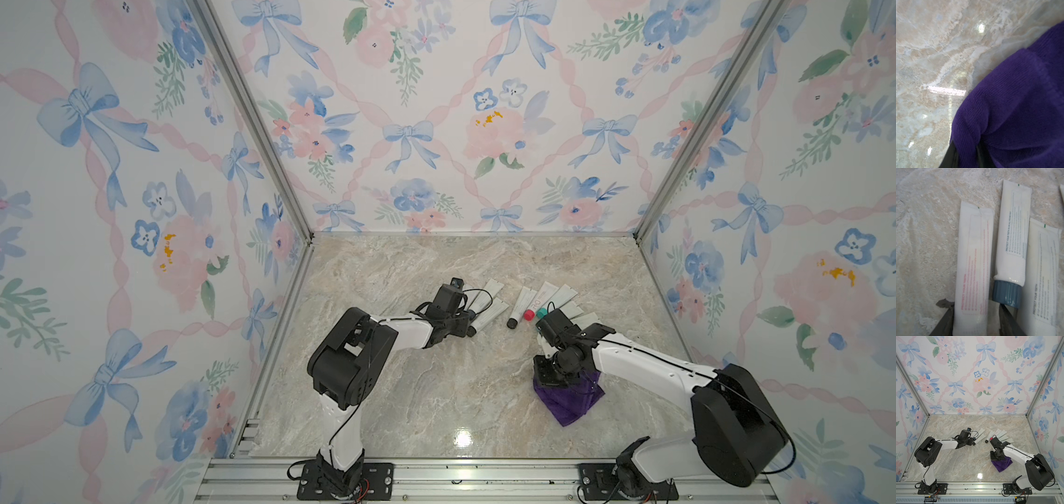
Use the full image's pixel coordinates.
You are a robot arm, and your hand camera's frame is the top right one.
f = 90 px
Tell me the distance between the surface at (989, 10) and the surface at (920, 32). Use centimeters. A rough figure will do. They're about 7 cm apart.
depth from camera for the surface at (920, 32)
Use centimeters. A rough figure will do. Maybe 9 cm.
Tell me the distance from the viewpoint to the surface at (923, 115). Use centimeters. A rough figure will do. Somewhere near 13 cm.
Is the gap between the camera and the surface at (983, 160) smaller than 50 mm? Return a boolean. False
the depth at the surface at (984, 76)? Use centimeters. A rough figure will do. Roughly 10 cm.
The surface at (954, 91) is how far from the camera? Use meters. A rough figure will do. About 0.11 m from the camera.
